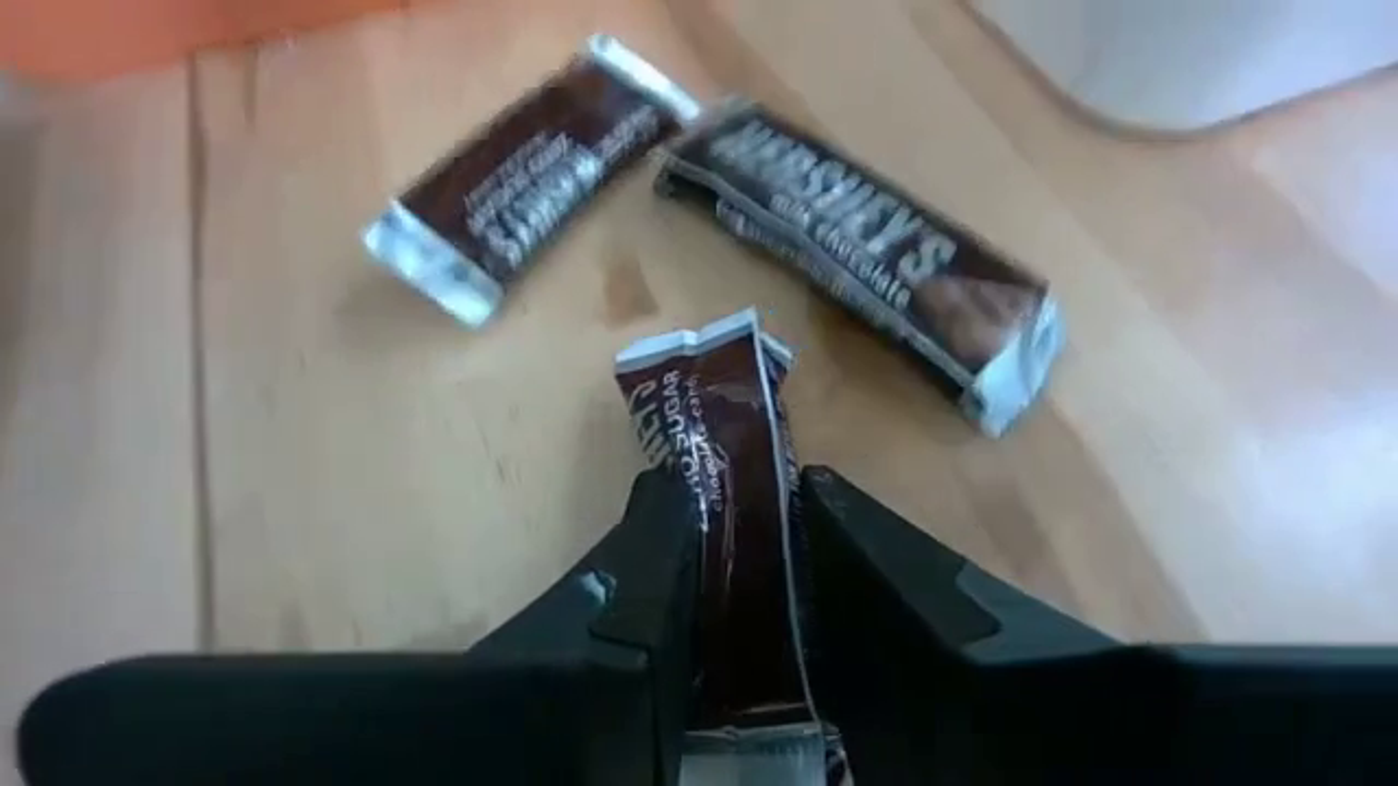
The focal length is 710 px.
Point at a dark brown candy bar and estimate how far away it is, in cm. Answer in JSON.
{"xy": [885, 254], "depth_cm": 12.6}
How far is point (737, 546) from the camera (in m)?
0.100
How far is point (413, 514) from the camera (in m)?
0.118
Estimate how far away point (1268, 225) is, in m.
0.145
